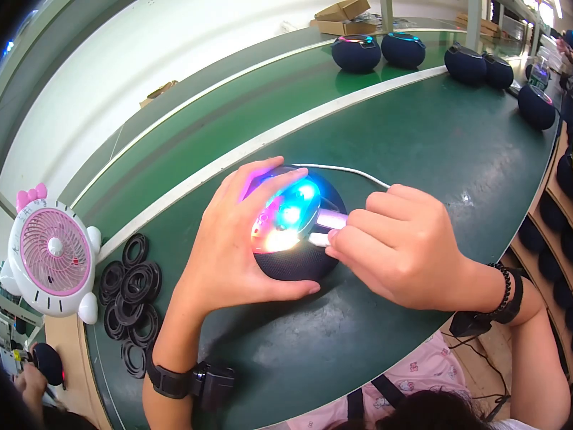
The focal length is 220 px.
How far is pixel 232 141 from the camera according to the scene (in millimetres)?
509

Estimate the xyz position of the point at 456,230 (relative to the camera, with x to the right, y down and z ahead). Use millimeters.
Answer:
(228, 22, 233)

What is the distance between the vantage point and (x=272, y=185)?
182 millimetres

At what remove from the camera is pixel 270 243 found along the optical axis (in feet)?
0.602

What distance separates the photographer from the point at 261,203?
0.177 metres

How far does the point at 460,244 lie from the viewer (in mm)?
223

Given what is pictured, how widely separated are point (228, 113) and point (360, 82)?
0.384 meters

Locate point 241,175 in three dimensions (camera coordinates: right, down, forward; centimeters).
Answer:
(-4.2, -3.6, 19.7)

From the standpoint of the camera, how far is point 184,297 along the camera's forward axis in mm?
162

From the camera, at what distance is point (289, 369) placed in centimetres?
20.6

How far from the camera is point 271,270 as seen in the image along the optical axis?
18.0 cm

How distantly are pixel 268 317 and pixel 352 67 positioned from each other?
25.05 inches

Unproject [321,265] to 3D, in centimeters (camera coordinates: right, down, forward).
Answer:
(3.1, 4.4, 19.0)

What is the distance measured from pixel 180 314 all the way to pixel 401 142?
1.275 ft

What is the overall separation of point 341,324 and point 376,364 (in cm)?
6.5

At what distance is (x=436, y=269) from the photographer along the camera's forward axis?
0.111m

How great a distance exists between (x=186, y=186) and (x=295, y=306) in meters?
0.306

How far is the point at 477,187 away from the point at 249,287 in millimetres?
353
